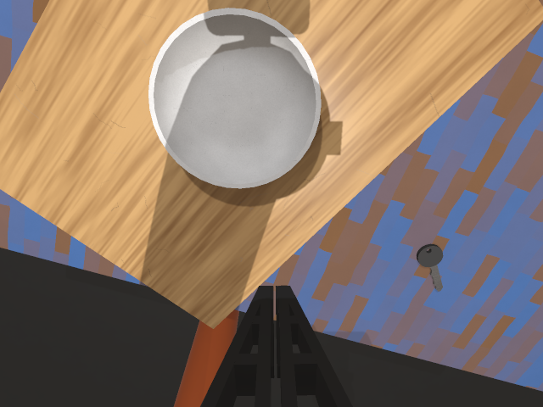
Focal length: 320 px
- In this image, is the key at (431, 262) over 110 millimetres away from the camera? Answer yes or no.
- Yes
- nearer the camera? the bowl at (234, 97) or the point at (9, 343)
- Going with the bowl at (234, 97).
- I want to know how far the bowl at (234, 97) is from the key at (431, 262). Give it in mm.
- Somewhere around 195 millimetres.
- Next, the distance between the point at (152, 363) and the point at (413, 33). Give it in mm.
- About 1282 millimetres, straight-line.
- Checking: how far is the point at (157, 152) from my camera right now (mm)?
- I'd say 220 millimetres.
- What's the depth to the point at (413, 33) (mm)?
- Depth: 192 millimetres.
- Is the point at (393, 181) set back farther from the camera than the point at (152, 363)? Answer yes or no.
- No
